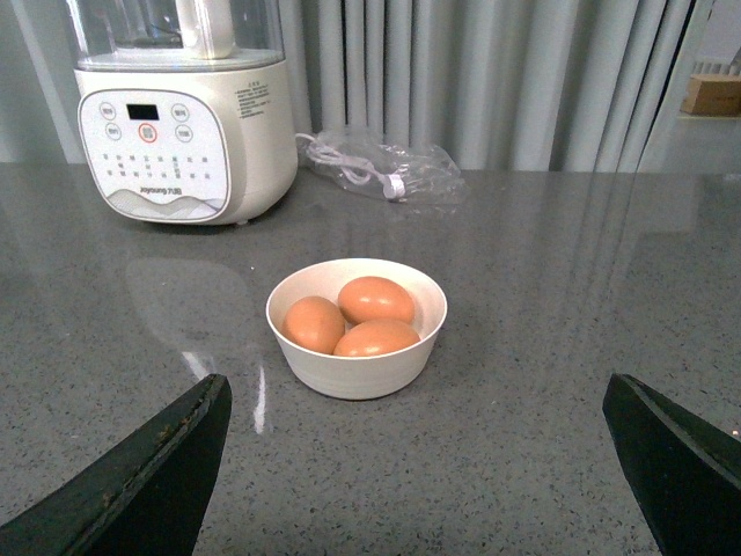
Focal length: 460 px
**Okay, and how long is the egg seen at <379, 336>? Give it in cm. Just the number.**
5.0

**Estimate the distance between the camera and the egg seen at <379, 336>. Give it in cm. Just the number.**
27.7

